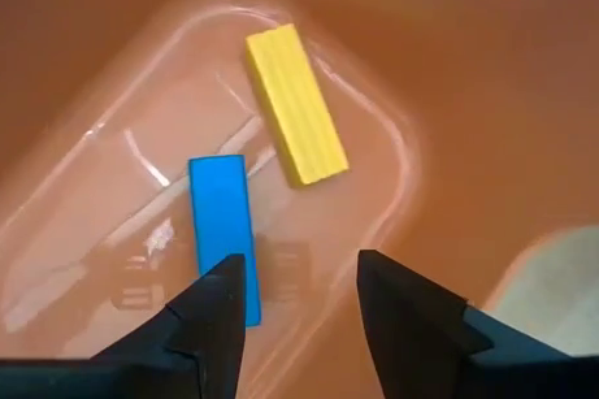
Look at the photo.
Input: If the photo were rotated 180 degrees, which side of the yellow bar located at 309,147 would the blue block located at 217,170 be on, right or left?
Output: right
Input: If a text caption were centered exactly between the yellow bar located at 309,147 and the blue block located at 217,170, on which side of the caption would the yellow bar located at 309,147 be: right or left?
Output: right
